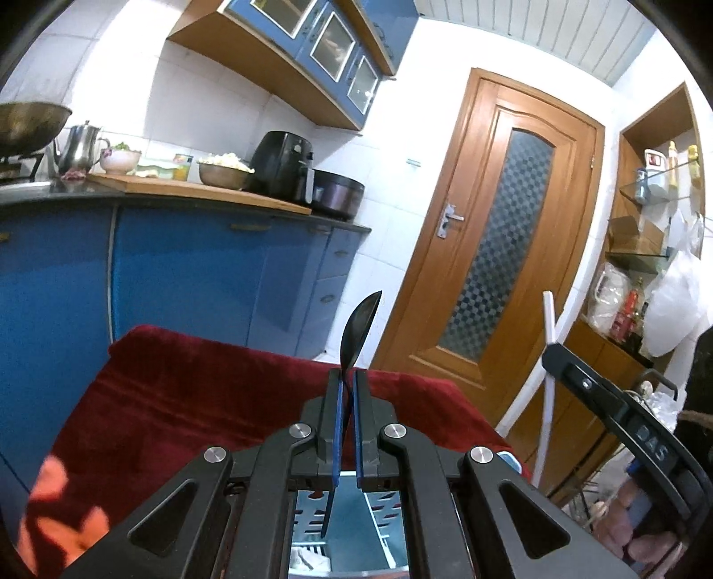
- depth from camera for the dark spoon located at (359, 328)
A. 25 mm B. 55 mm C. 12 mm D. 121 mm
- D.
- Looking at this photo, is the dark red flowered cloth located at (178, 392) or the white handle located at (550, 321) farther from where the picture was taken?
A. the dark red flowered cloth B. the white handle
- A.
- how far between the wooden door located at (490, 276) and the surface at (265, 235)
A. 1098 mm B. 773 mm
- A.
- Depth-wise, how much farther is the wooden door located at (490, 276) than the surface at (265, 235)?
A. 826 mm B. 544 mm C. 235 mm D. 358 mm
- B.
- Need the closer of the surface at (454, 423) and the surface at (563, 297) to the camera.
A. the surface at (563, 297) B. the surface at (454, 423)
- B.
- In this picture, how far from the camera is the surface at (467, 458)?
A. 65 mm B. 133 mm C. 32 mm D. 272 mm
- A.
- distance camera the surface at (420, 503)
A. 83 mm B. 50 mm
- B.
- Would the surface at (325, 298) be more than 600 mm from the camera in this shot?
A. Yes B. No
- A.
